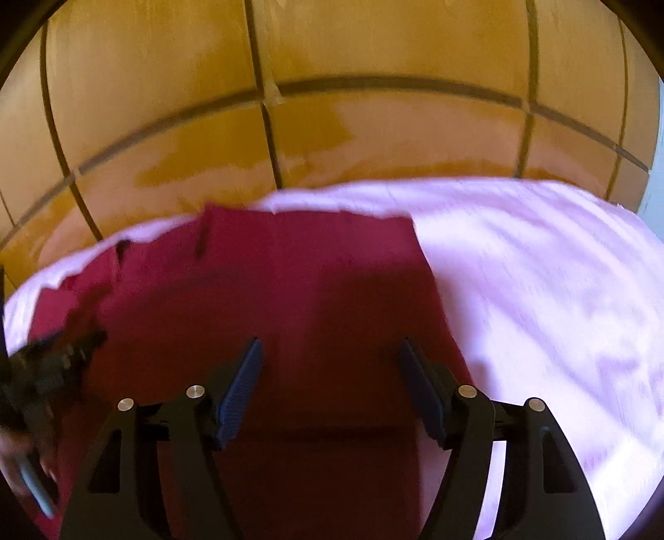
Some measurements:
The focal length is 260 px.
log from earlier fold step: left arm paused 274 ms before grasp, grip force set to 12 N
- I'd like the distance from the camera to the surface at column 307, row 130. A rough figure will do.
- Around 283 millimeters.
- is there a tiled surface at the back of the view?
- Yes, there are glossy yellow-brown tiles at the back.
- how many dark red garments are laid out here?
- There is one dark red garment.
- The surface at column 323, row 252 and the surface at column 116, row 205: which is further from the camera?
- The surface at column 116, row 205.
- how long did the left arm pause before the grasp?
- 274 ms
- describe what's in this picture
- A dark red garment lies on a pale white-lavender cloth in front of glossy yellow-brown tiles, with black gripper fingers in the foreground and another black gripper at the left edge.
- Say the depth of the spot near column 540, row 291. A rough figure will do.
- Around 160 millimeters.
